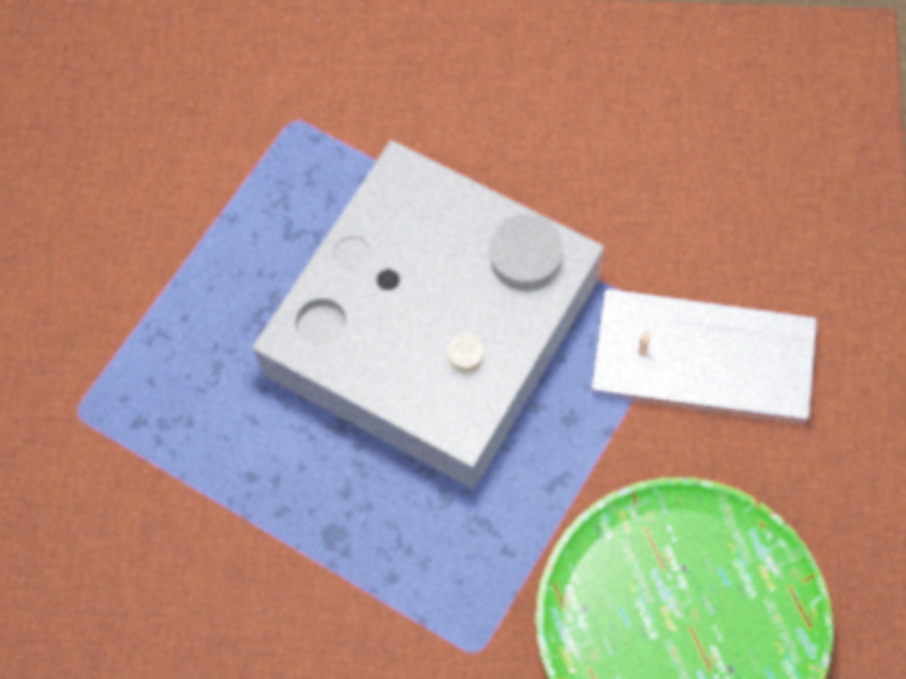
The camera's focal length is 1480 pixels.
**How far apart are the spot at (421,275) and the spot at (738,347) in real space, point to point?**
0.195 m

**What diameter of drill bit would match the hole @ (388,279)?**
0.015 m

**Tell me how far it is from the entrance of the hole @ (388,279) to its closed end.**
0.028 m

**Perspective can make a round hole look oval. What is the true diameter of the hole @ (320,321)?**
0.030 m

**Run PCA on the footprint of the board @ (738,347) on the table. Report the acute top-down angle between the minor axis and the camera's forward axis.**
9 deg

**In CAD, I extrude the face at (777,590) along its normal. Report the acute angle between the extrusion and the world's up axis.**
1 deg

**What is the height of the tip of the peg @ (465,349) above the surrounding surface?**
0.012 m

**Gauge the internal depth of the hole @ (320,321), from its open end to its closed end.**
0.013 m

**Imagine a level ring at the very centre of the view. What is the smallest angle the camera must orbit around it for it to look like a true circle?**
22 deg

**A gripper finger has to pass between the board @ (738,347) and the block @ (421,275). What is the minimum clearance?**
0.010 m

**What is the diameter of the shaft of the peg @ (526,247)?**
0.043 m

